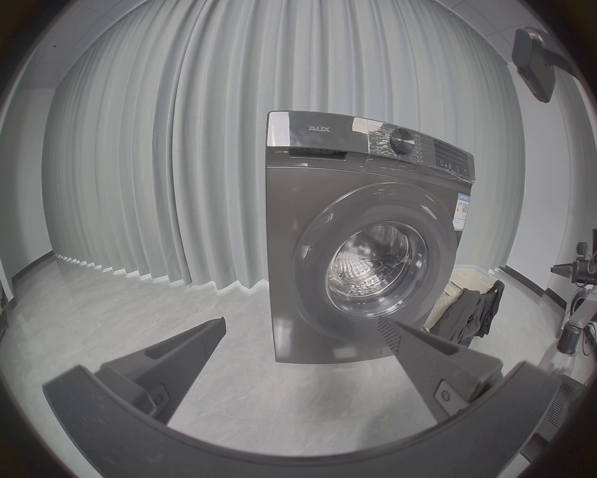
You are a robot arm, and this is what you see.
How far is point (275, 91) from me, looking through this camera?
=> 647 millimetres
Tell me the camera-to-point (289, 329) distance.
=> 483 millimetres
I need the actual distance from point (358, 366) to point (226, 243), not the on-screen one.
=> 972 millimetres
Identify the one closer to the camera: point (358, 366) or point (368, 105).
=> point (358, 366)
